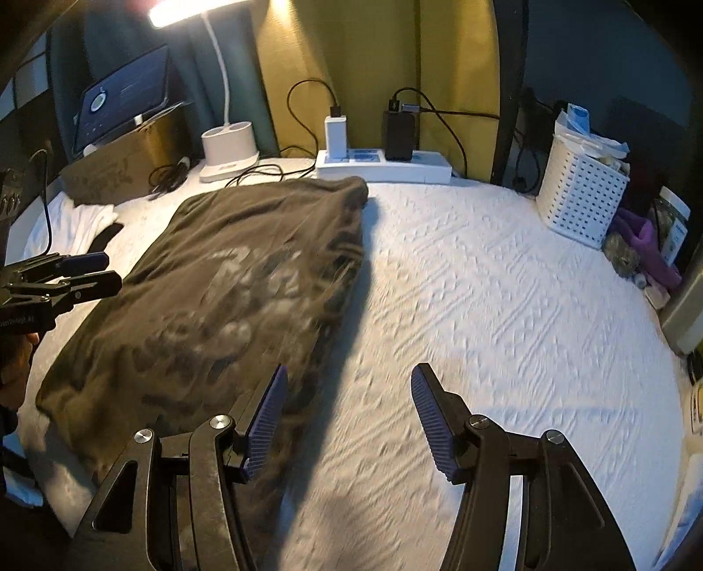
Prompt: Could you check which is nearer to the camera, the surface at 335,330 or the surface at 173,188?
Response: the surface at 335,330

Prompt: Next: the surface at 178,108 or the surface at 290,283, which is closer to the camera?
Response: the surface at 290,283

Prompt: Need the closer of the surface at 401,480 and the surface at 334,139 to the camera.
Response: the surface at 401,480

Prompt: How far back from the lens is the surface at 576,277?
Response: 8.7 in

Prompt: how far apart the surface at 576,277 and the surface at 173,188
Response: 23.7 in

